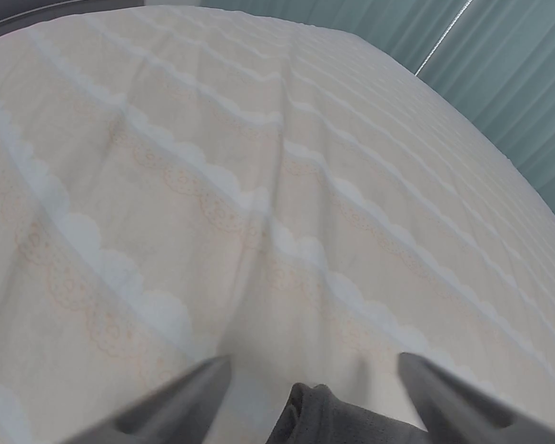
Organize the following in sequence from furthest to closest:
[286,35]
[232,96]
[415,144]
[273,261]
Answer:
1. [286,35]
2. [415,144]
3. [232,96]
4. [273,261]

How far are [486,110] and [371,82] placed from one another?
110.2 cm

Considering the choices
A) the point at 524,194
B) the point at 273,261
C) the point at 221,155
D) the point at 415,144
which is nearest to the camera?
the point at 273,261

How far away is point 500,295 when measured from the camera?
18.6 centimetres

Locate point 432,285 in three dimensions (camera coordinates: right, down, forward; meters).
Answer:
(0.116, 0.048, 0.160)

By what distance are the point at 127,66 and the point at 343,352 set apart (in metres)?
0.292

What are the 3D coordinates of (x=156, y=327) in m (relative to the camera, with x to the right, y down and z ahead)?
(-0.051, 0.043, 0.094)

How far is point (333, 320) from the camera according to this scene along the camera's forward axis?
0.121 meters

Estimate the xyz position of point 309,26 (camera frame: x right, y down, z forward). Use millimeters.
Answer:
(80, -619, 662)

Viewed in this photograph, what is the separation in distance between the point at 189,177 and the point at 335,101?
9.18 inches

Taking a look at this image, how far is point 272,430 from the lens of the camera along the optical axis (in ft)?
0.263

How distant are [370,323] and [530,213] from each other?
0.671 meters

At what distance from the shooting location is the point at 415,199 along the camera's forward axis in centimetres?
22.1

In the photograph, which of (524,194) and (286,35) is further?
(524,194)

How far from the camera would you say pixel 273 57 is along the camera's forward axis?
12.68 inches

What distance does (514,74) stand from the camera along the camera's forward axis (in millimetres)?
790

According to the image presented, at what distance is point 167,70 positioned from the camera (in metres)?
0.215

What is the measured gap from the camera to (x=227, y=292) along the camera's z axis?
11.2 centimetres

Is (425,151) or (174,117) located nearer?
(174,117)

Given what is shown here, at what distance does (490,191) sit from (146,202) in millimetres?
523

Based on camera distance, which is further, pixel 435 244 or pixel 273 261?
pixel 435 244

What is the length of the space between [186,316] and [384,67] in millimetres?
822

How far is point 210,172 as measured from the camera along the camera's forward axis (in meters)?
0.152
